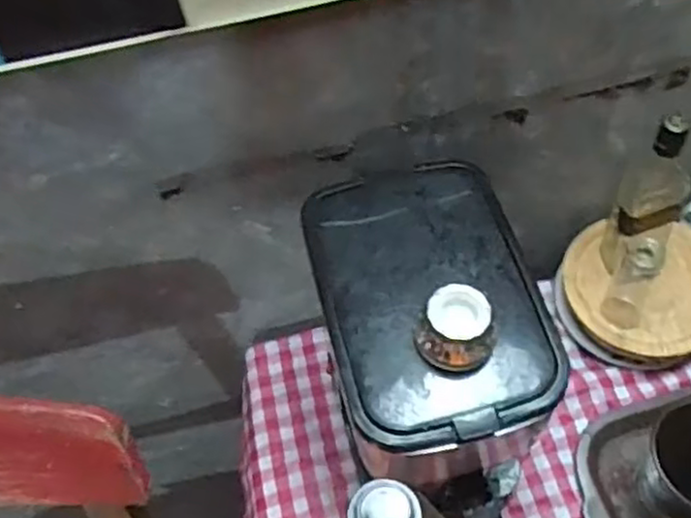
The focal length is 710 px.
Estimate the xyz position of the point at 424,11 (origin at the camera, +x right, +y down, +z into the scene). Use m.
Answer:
(0.051, -0.161, 0.456)

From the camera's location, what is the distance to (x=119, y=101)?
46.0 centimetres

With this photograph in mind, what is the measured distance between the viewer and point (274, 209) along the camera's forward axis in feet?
1.93

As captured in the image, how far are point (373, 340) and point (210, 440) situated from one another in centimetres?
51.8

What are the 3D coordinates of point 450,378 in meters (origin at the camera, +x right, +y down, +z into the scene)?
(0.061, 0.070, 0.411)

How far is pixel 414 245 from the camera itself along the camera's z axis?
18.05 inches

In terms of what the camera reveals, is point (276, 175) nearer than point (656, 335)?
Yes

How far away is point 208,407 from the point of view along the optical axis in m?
0.84

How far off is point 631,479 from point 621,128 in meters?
0.31

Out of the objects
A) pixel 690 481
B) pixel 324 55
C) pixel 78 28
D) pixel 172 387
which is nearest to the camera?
pixel 78 28

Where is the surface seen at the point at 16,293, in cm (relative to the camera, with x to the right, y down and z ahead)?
(-26.4, 2.8, 58.6)

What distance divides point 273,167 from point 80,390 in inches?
13.02

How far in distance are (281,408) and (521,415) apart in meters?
0.31

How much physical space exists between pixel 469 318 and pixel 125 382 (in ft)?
1.51

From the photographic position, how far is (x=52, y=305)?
617mm

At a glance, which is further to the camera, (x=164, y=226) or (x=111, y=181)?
(x=164, y=226)

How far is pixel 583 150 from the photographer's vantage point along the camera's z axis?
2.035 ft

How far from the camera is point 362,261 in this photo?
45.8 cm

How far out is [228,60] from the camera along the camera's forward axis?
466mm

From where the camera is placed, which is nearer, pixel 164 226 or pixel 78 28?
pixel 78 28

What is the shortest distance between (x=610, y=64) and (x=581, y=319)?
23.2cm

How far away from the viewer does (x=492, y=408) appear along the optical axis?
0.40 metres

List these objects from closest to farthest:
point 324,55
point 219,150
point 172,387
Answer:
point 324,55 → point 219,150 → point 172,387
